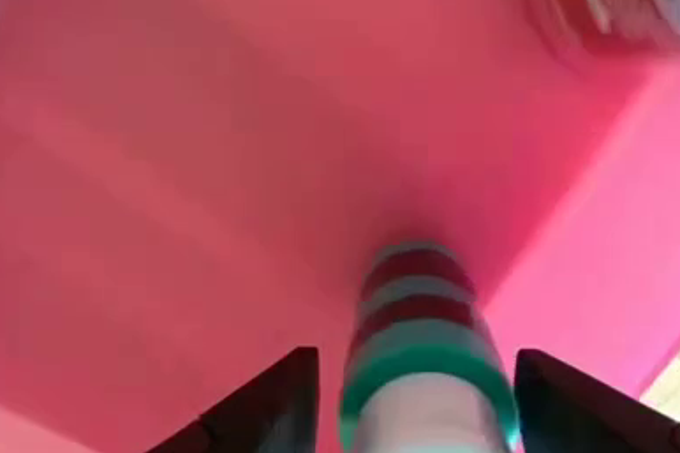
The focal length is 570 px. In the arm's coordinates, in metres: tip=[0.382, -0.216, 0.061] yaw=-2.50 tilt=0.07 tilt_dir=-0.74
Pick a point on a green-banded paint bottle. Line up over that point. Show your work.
Green-banded paint bottle: pixel (423, 439)
Where the gripper would land: (423, 372)
Offset right in the image ≈ -0.003 m
Offset up in the image ≈ 0.007 m (as if seen from straight overhead; perspective puts the point's pixel below the landing spot)
Image right, in the arm's axes = (cos(yaw), sin(yaw)) = (cos(-2.50), sin(-2.50)) = (-0.801, -0.598)
Image up, in the arm's axes = (-sin(yaw), cos(yaw)) = (0.598, -0.801)
Move = offset right × image right + offset up × image up = -0.003 × (-0.801, -0.598) + 0.007 × (0.598, -0.801) = (0.007, -0.004) m
Goal = tip + move = (0.382, -0.216) + (0.007, -0.004) = (0.389, -0.220) m
Distance to move = √(0.007² + (-0.004)²) = 0.008 m
Lined up before moving (within 0.02 m)? 0.008 < 0.02, so yes
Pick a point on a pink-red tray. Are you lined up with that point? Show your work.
Pink-red tray: pixel (161, 228)
Where the gripper would land: (423, 372)
Offset right in the image ≈ -0.075 m
Offset up in the image ≈ 0.013 m
Image right, in the arm's axes = (cos(yaw), sin(yaw)) = (cos(-2.50), sin(-2.50)) = (-0.801, -0.598)
Image up, in the arm's axes = (-sin(yaw), cos(yaw)) = (0.598, -0.801)
Move = offset right × image right + offset up × image up = -0.075 × (-0.801, -0.598) + 0.013 × (0.598, -0.801) = (0.068, 0.034) m
Goal = tip + move = (0.382, -0.216) + (0.068, 0.034) = (0.450, -0.182) m
Distance to move = √(0.068² + 0.034²) = 0.076 m
Lined up (within 0.02 m)? 0.076 ≥ 0.02, so no
